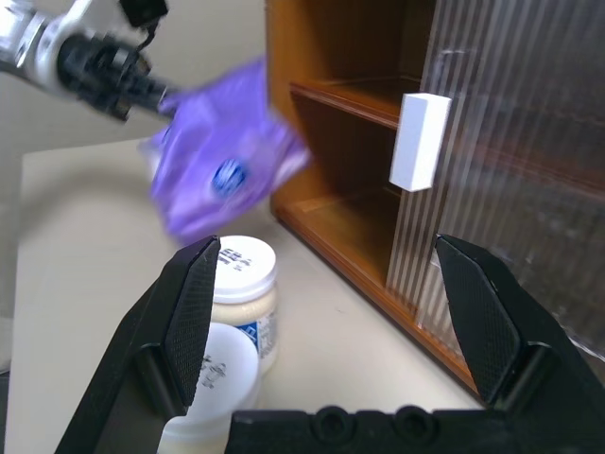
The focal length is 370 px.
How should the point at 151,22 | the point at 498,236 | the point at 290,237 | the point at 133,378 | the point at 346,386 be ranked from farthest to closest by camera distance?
the point at 290,237
the point at 151,22
the point at 346,386
the point at 498,236
the point at 133,378

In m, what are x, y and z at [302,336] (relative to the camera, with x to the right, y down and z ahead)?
(0.003, 0.088, 0.300)

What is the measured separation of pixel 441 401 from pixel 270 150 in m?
0.21

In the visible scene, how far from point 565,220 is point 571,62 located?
0.07 m

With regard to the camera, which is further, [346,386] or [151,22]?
[151,22]

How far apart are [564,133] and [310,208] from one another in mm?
284

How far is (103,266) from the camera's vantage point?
36.2 centimetres

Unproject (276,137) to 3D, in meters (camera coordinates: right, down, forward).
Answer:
(-0.015, -0.061, 0.257)

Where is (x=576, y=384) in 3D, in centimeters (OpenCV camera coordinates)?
(4.6, 2.6, 6.1)

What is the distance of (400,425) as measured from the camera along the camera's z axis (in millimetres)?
60

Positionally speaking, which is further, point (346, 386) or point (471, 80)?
point (346, 386)

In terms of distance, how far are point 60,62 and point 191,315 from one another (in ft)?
1.00

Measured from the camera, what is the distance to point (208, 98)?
0.25 meters

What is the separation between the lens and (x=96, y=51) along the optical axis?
0.916 ft

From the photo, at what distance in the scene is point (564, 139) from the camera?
17.0 cm

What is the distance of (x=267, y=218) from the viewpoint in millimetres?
446

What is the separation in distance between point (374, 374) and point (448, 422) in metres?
0.23

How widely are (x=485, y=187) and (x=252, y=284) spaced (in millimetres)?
143

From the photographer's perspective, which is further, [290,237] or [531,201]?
[290,237]

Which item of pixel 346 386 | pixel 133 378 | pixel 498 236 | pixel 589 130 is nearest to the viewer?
pixel 133 378

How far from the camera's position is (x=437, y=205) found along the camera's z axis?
0.792 ft

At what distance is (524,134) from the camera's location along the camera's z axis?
0.18 meters

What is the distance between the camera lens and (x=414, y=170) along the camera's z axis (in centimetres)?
22.0
